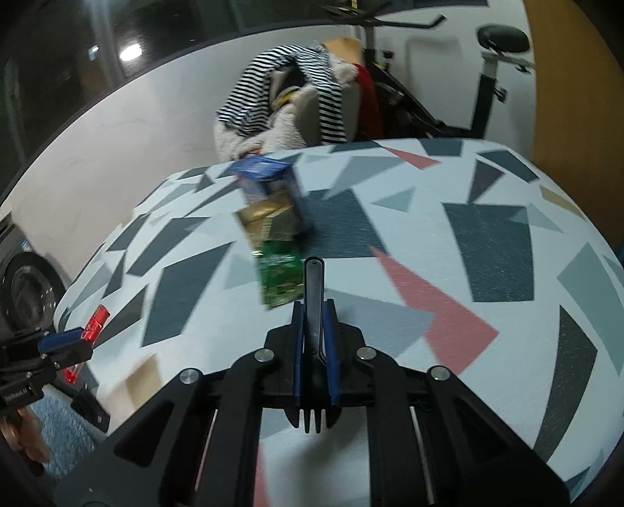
- Checking: how far is the green wrapper at (x=281, y=277) from my camera right now? Roughly is fine.
- about 8 in
- how far away is the black plastic fork at (x=314, y=312) from the green wrapper at (x=281, y=277)
Roughly is fine.
- about 4 in
- distance from camera to the black plastic fork at (x=314, y=312)? Roughly is fine.
- about 4 in
- Tell me whether the point at (x=394, y=300) is closer to the camera than the point at (x=420, y=134).
- yes
- Where along the depth axis is the point at (x=159, y=76), counting from the camera? Roughly is fine.
- about 29 in
- How far from the point at (x=474, y=286) is the point at (x=472, y=345)? Roughly is fine.
- about 2 in
- Seen from the camera, which is farther off, the point at (x=472, y=345) or the point at (x=298, y=257)?
- the point at (x=298, y=257)
